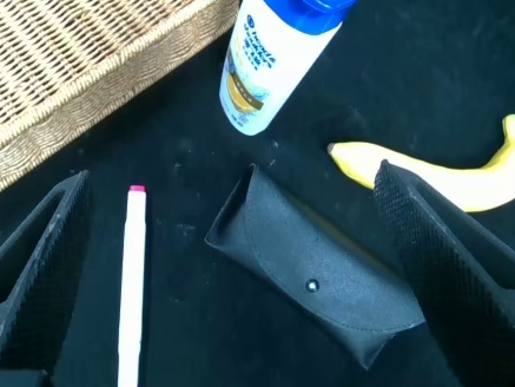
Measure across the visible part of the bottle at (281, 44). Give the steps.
True span ≈ 5.3 cm
Opposite edges: (239, 13), (310, 65)
Span in the image = √((310 - 239)² + (65 - 13)²) = 88 px
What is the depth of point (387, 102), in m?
0.346
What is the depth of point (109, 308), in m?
0.287
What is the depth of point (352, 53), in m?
0.353
